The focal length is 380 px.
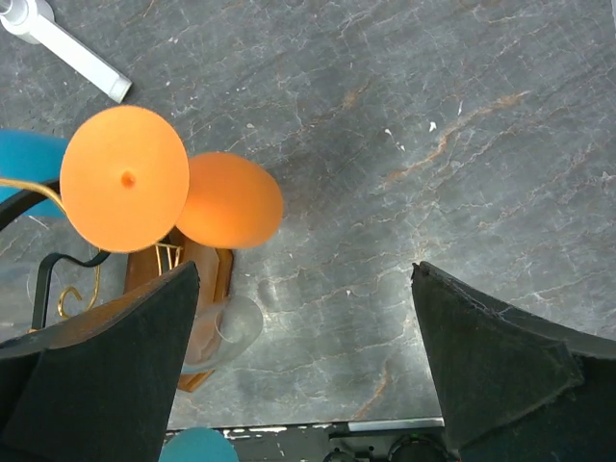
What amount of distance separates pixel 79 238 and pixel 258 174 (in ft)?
1.113

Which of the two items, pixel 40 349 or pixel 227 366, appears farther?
pixel 227 366

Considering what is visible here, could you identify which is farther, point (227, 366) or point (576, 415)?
point (227, 366)

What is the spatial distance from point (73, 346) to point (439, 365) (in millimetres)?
103

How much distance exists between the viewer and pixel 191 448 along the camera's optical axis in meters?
0.266

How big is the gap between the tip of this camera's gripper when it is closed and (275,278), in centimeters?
30.3

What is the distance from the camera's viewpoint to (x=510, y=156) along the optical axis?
1.284 ft

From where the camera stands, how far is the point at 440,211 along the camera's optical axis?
40.8 centimetres

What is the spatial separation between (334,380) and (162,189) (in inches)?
13.19

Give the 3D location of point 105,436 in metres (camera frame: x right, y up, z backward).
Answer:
(-0.045, -0.045, -0.083)

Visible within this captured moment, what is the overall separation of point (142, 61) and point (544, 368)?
53.2cm

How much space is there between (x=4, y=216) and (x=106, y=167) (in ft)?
0.304

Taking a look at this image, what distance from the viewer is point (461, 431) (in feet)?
0.342

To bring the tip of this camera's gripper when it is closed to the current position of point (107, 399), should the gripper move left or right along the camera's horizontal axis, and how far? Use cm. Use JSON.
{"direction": "left", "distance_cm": 4.3}

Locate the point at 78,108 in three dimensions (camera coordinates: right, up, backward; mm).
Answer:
(-303, 164, -492)

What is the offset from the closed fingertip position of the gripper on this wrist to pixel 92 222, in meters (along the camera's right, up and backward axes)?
(-0.110, 0.022, -0.044)

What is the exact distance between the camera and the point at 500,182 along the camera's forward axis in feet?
1.294

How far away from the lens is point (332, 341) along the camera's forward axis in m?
0.438

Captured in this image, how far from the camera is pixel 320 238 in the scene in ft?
1.428

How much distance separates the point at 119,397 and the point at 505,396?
3.47 inches

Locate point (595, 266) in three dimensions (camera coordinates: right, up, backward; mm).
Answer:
(294, -35, -380)

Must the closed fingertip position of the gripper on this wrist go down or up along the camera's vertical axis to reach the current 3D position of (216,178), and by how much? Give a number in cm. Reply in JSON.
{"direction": "up", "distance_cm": 5.4}

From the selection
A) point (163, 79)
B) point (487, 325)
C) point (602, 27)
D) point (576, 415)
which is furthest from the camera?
point (163, 79)

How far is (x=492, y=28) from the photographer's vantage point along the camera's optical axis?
389 mm

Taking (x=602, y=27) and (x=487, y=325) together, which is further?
(x=602, y=27)

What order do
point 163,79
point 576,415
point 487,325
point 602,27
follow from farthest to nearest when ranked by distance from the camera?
point 163,79
point 602,27
point 487,325
point 576,415

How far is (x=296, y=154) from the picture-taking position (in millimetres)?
436
